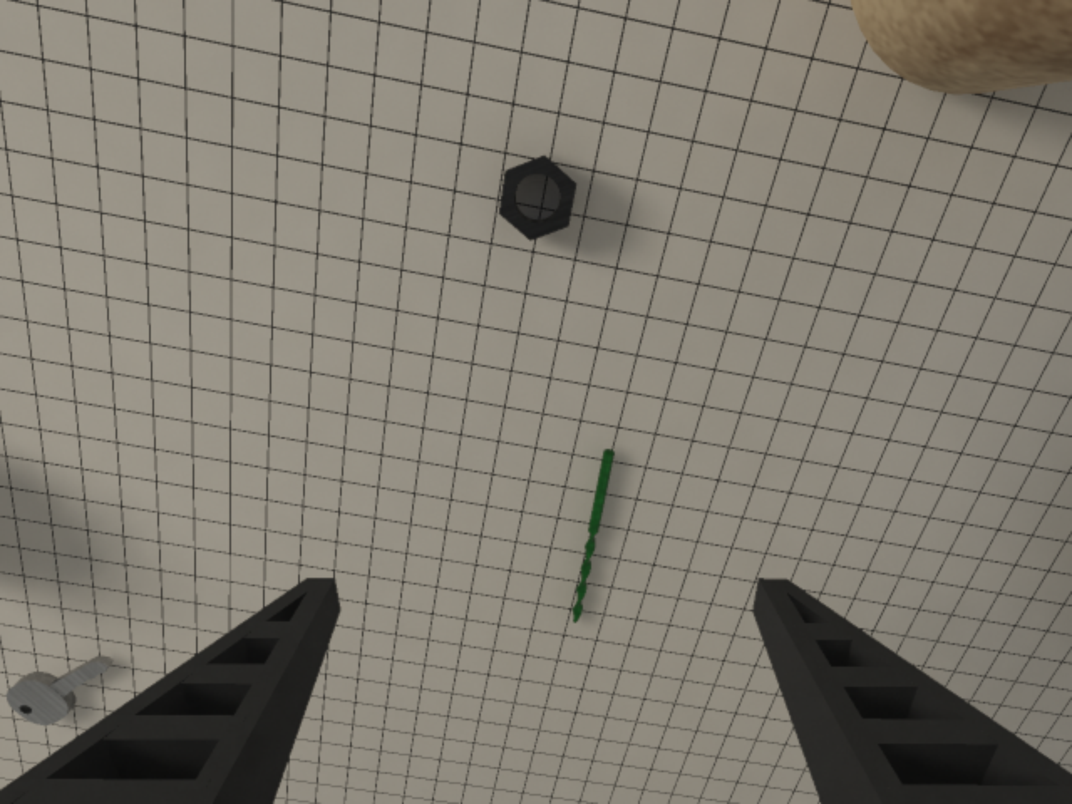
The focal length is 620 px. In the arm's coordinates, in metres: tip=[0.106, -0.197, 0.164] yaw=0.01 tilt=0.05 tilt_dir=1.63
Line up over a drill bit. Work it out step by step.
Drill bit: at (593, 526)
Where the gripper would land: (545, 436)
Error right in the picture ≈ 0.014 m
Error up in the picture ≈ -0.026 m
Picture right, in the arm's axes = (cos(yaw), sin(yaw)) = (cos(0.01), sin(0.01)) = (1.000, 0.010)
Picture up, in the arm's axes = (-sin(yaw), cos(yaw)) = (-0.010, 1.000)
Move = error right × picture right + error up × picture up = 0.014 × (1.000, 0.010) + (-0.026) × (-0.010, 1.000) = (0.014, -0.026) m
New position = tip + move = (0.106, -0.197) + (0.014, -0.026) = (0.120, -0.223) m
Length of the move = √(0.014² + (-0.026)²) = 0.030 m
Lined up to begin with (within 0.02 m)? 0.030 ≥ 0.02, so no
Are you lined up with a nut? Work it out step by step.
Nut: at (536, 225)
Where the gripper would land: (545, 436)
Error right in the picture ≈ -0.001 m
Error up in the picture ≈ 0.056 m
Picture right, in the arm's axes = (cos(yaw), sin(yaw)) = (cos(0.01), sin(0.01)) = (1.000, 0.010)
Picture up, in the arm's axes = (-sin(yaw), cos(yaw)) = (-0.010, 1.000)
Move = error right × picture right + error up × picture up = -0.001 × (1.000, 0.010) + 0.056 × (-0.010, 1.000) = (-0.002, 0.056) m
New position = tip + move = (0.106, -0.197) + (-0.002, 0.056) = (0.104, -0.141) m
Length of the move = √((-0.002)² + 0.056²) = 0.056 m
Lined up (within 0.02 m)? 0.056 ≥ 0.02, so no
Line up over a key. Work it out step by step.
Key: at (52, 692)
Where the gripper would land: (545, 436)
Error right in the picture ≈ -0.159 m
Error up in the picture ≈ -0.090 m
Picture right, in the arm's axes = (cos(yaw), sin(yaw)) = (cos(0.01), sin(0.01)) = (1.000, 0.010)
Picture up, in the arm's axes = (-sin(yaw), cos(yaw)) = (-0.010, 1.000)
Move = error right × picture right + error up × picture up = -0.159 × (1.000, 0.010) + (-0.090) × (-0.010, 1.000) = (-0.158, -0.092) m
New position = tip + move = (0.106, -0.197) + (-0.158, -0.092) = (-0.052, -0.289) m
Length of the move = √((-0.158)² + (-0.092)²) = 0.183 m
Lined up to begin with (within 0.02 m)? 0.183 ≥ 0.02, so no
